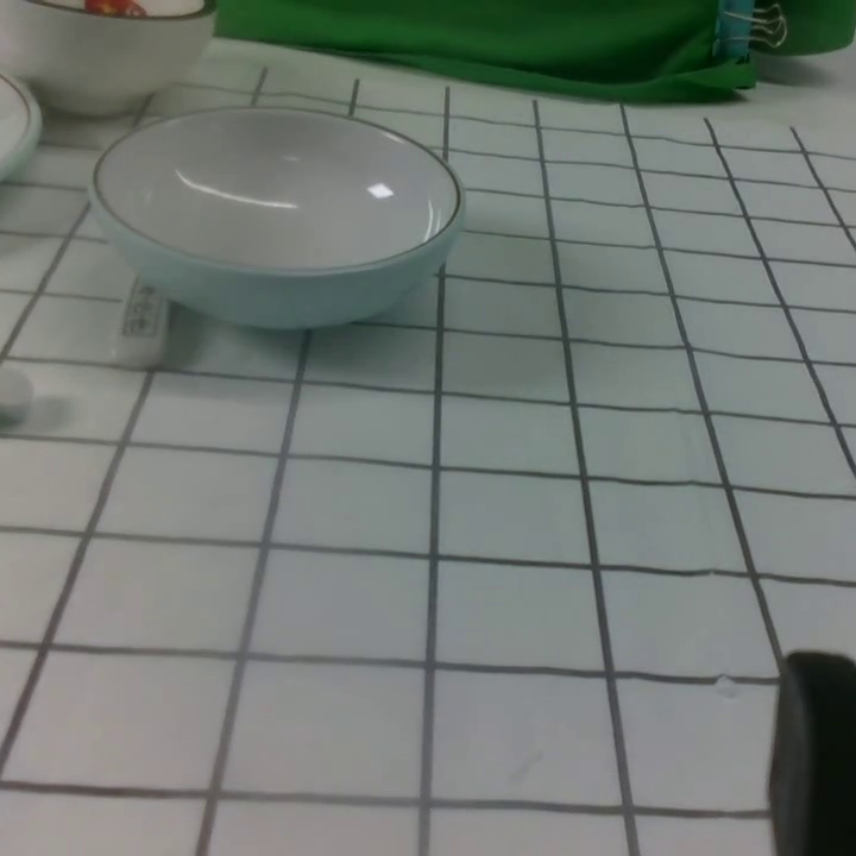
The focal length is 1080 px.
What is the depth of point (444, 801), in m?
0.251
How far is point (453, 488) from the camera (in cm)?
33.3
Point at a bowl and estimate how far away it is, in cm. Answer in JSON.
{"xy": [275, 215], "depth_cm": 44.3}
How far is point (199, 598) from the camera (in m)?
0.287
